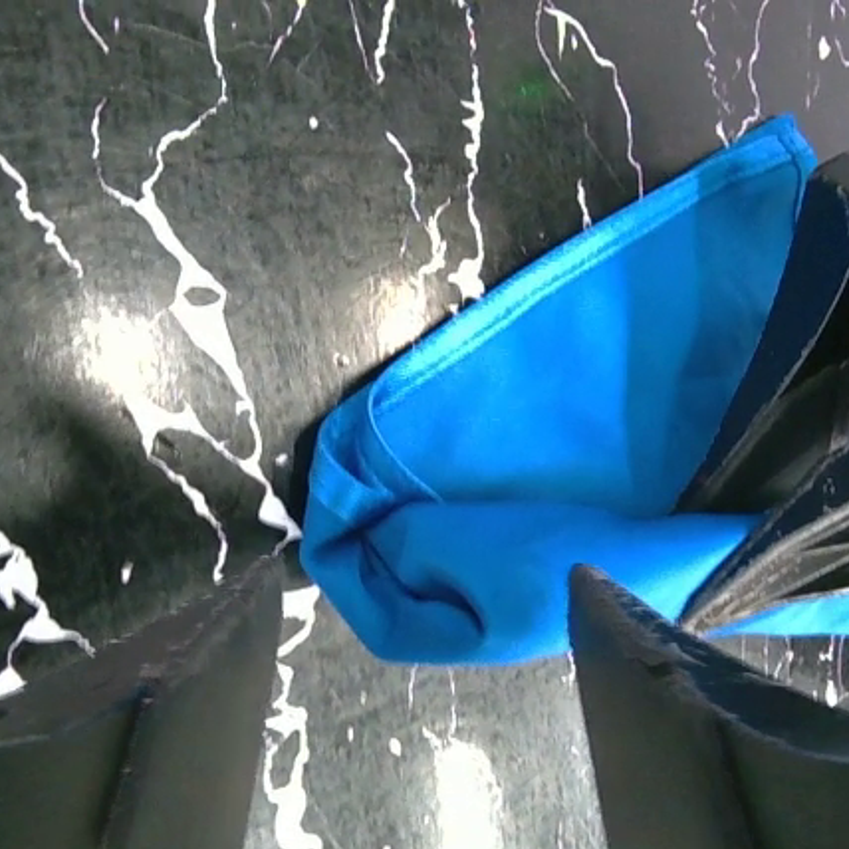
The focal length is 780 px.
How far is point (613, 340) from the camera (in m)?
0.21
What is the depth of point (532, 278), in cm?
19.6
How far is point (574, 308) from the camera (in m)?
0.21
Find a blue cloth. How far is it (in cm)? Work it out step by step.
Position in the image: (522, 447)
Edges: (507, 283), (703, 577)
Apparent span = √((703 - 507)² + (577 - 283)²) = 353 px
True span ≈ 8.9 cm
Depth = focal length · true span / apparent span = 780 · 8.9 / 353 = 19.7 cm
